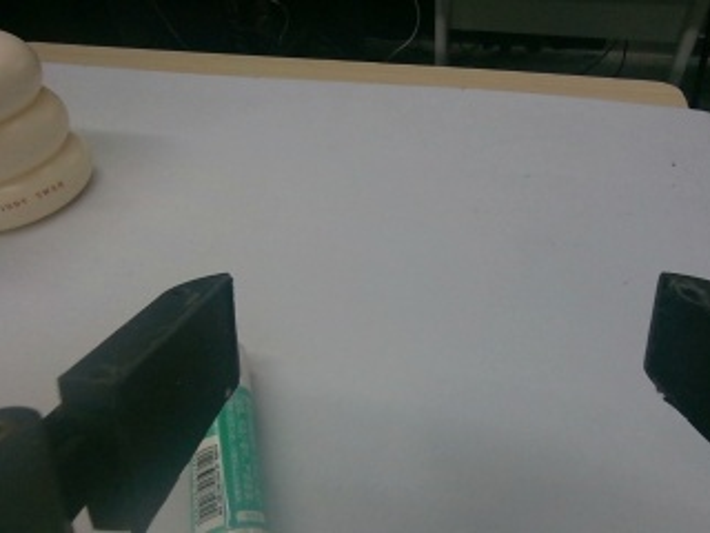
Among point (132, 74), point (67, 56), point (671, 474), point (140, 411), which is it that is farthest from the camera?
point (67, 56)

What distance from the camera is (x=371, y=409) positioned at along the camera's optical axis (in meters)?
0.21

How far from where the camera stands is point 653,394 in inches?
7.82

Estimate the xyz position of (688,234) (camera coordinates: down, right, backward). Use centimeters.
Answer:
(-1.9, 19.4, -26.3)

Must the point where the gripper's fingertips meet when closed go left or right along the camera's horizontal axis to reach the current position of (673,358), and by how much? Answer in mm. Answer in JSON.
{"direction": "right", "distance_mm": 38}

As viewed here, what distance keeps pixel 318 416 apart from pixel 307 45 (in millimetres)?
2003

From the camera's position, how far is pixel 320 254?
0.28 meters

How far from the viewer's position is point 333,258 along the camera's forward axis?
0.28m

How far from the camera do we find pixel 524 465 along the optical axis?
18.5cm

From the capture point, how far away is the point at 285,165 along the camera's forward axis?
0.35 metres

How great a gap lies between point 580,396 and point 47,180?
0.33 m

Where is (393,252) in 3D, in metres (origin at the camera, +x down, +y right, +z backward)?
(-0.008, 0.023, -0.278)

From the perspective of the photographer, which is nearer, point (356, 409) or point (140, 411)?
point (140, 411)

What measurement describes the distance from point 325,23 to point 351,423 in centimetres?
181.6

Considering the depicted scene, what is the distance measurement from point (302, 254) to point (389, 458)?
13.1 centimetres

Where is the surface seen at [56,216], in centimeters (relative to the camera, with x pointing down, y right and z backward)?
(-3.3, -19.7, -33.6)

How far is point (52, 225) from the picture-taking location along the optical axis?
32.9cm

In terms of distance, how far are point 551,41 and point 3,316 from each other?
2090mm

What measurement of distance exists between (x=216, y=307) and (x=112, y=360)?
0.85 inches

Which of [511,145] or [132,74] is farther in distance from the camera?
[132,74]

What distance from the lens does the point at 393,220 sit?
298 millimetres

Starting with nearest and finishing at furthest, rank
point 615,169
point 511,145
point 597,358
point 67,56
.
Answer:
point 597,358
point 615,169
point 511,145
point 67,56

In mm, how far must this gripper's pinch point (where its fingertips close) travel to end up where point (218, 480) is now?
112

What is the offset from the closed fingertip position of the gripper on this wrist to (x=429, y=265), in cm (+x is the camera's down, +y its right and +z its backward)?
(-0.7, 2.3, -15.7)

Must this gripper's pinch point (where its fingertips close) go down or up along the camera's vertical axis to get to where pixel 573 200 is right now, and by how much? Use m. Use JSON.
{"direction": "up", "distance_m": 0.048}

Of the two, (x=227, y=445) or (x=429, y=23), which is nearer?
(x=227, y=445)

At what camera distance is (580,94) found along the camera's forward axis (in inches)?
16.69
